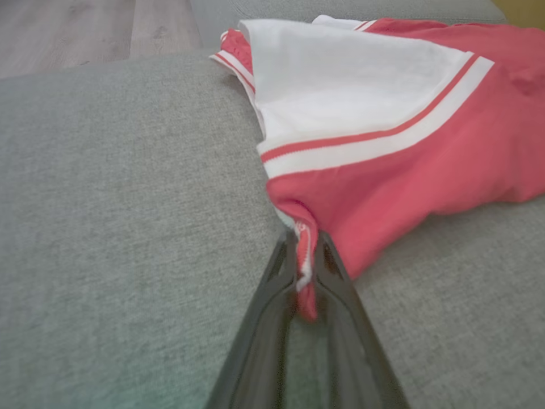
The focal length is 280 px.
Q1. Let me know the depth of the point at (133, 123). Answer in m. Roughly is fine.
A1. 0.15

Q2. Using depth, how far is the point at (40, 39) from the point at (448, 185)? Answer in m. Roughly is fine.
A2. 1.59

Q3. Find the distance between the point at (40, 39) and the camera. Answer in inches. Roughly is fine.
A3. 46

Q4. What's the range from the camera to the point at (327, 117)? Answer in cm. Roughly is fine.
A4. 13

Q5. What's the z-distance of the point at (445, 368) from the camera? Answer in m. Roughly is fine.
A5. 0.07

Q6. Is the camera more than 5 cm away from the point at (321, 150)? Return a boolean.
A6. True

